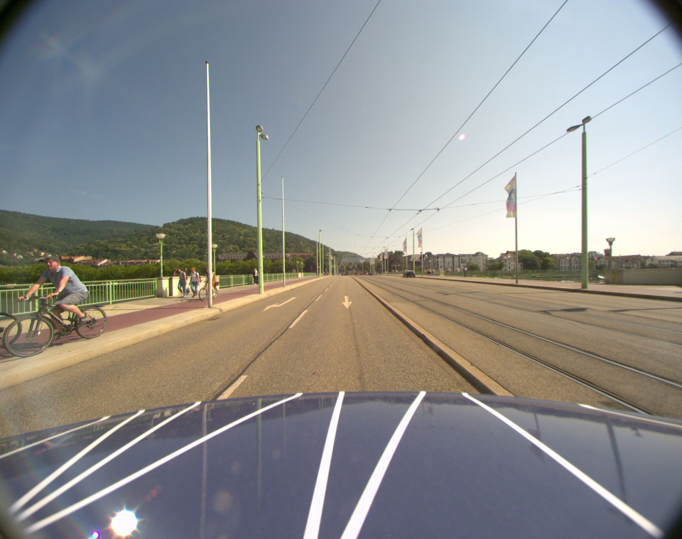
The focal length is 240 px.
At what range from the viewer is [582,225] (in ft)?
50.3

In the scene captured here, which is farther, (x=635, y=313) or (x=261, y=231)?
(x=261, y=231)

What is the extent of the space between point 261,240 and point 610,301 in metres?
18.6

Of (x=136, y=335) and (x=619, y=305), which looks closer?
(x=136, y=335)

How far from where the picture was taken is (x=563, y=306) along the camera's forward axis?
32.3ft

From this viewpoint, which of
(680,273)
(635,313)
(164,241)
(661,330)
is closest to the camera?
(661,330)

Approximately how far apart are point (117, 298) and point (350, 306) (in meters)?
10.4

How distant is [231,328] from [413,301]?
778 cm

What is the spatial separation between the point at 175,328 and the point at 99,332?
1628 millimetres

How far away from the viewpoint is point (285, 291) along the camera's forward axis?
1939 cm

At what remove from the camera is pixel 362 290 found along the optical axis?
1874 cm

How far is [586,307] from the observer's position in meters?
9.45

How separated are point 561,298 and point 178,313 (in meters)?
18.1

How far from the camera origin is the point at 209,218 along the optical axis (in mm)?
9604

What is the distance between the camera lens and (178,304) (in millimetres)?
11226

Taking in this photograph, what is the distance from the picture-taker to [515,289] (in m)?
17.7

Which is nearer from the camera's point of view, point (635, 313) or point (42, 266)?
point (42, 266)

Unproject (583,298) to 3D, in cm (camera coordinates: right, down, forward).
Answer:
(1258, 135, 1248)

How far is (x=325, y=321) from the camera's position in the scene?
8076 mm

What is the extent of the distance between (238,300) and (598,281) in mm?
26450

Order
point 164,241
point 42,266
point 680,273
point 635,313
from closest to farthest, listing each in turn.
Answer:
point 42,266 → point 635,313 → point 164,241 → point 680,273

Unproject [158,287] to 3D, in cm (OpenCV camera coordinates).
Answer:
(-990, 82, 1292)

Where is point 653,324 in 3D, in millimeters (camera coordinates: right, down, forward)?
(8008, 1350, 6172)
